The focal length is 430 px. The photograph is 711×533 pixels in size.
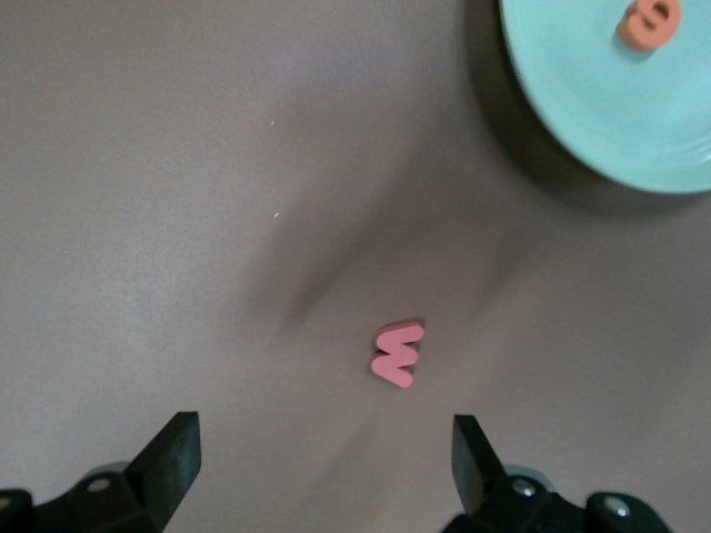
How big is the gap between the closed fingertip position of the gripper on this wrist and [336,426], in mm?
86

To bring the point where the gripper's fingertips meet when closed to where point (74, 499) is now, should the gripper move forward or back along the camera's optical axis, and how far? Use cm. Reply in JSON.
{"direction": "back", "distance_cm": 6.3}

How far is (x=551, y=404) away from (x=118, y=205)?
0.264 meters

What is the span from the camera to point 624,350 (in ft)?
0.842

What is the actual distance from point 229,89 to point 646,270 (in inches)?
9.72

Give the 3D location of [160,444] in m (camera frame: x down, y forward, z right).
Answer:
(0.052, 0.125, -0.058)

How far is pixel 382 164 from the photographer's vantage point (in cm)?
21.7

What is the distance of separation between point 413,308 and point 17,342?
20.4 centimetres

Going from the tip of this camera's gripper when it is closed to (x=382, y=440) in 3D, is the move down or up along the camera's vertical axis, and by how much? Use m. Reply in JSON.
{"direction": "down", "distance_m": 0.041}

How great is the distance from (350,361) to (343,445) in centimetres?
5.2

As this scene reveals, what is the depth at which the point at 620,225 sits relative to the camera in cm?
23.9

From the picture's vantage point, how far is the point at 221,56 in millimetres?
198

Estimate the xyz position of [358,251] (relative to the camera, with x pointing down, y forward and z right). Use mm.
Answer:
(-9, 225, 0)

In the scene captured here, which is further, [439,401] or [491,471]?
[439,401]

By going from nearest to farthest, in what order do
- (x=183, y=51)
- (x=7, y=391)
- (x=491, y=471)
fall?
1. (x=491, y=471)
2. (x=183, y=51)
3. (x=7, y=391)

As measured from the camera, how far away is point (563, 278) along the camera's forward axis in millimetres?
242

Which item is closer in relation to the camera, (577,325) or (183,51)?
(183,51)

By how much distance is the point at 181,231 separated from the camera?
0.212 m

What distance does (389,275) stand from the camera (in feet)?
0.753

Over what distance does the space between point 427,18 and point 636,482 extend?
1.014 feet

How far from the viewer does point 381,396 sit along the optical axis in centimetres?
24.4

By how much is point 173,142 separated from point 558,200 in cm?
19.9

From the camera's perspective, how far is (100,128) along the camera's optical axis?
19.9 cm

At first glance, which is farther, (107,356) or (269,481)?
(269,481)

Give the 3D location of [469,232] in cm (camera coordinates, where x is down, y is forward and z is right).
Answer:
(-1.9, 23.0, 5.9)

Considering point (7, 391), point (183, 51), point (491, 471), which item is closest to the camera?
point (491, 471)

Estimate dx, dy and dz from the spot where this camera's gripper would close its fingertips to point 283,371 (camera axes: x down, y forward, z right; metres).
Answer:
(-0.004, 0.070, -0.030)
